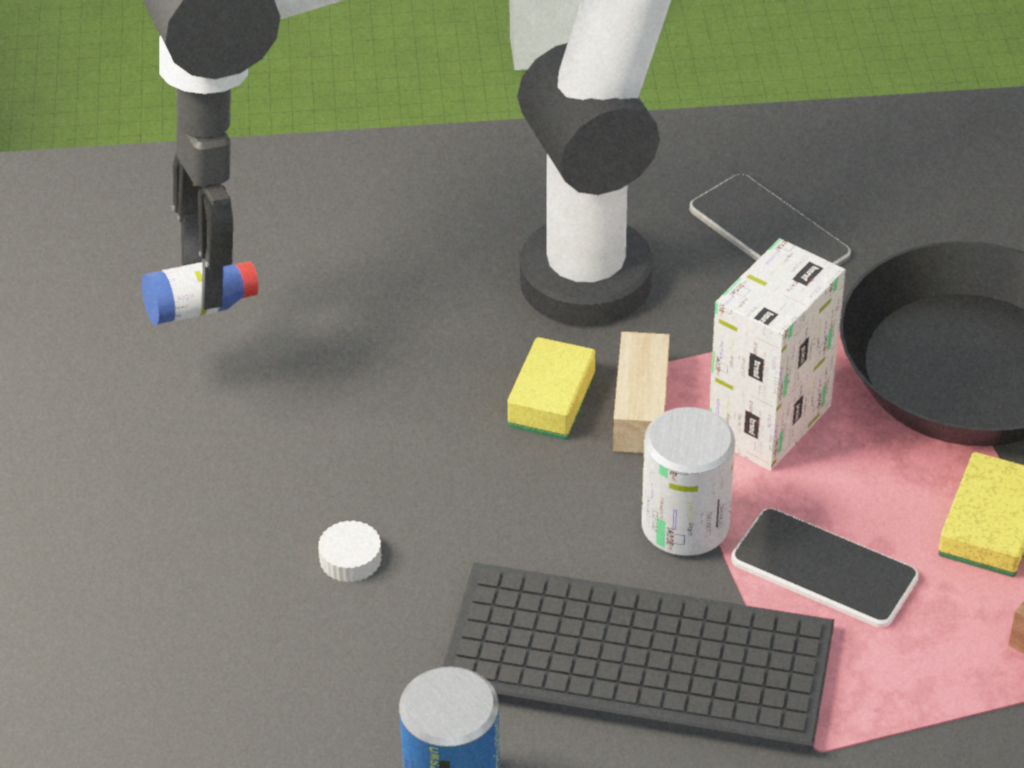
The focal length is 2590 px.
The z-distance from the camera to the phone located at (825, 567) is 2.2 metres.
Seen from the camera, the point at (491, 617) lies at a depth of 2.1 metres.
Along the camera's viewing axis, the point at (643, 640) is 2.1 metres out.
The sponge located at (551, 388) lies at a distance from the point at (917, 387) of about 0.3 metres.
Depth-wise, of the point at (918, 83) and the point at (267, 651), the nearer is the point at (267, 651).
